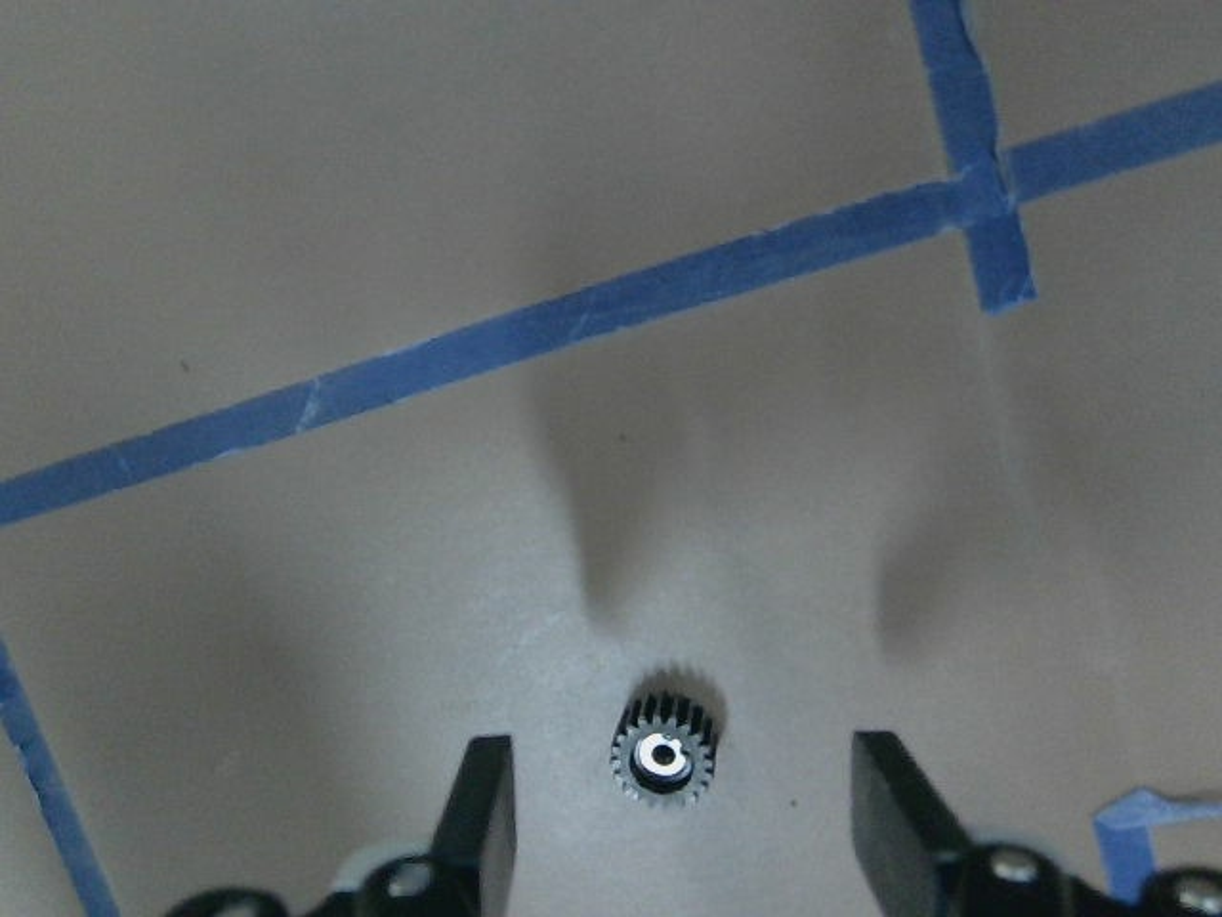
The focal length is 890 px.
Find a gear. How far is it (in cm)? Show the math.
Location: (663, 749)
Opposite edges: (659, 805), (668, 695)
Span in pixels = sqrt((668 - 659)^2 + (805 - 695)^2) = 110 px
Real span ≈ 2.4 cm
Distance = focal length * real span / span in pixels = 890 * 2.4 / 110 = 19.4 cm
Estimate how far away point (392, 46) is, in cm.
17.1
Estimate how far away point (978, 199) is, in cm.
16.1
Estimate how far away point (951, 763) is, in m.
0.182
